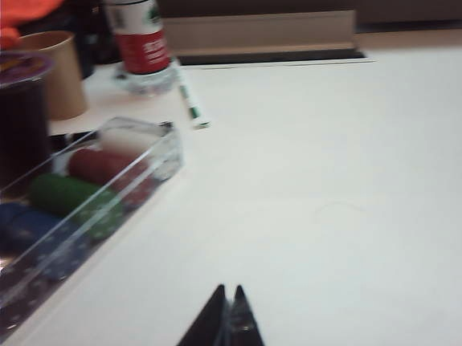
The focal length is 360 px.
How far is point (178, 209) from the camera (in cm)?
31.4
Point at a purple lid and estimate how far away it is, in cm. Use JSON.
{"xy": [20, 67], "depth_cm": 29.9}
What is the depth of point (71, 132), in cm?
43.5
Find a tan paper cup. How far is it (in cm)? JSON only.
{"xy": [65, 96], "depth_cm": 44.5}
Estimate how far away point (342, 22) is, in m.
0.659
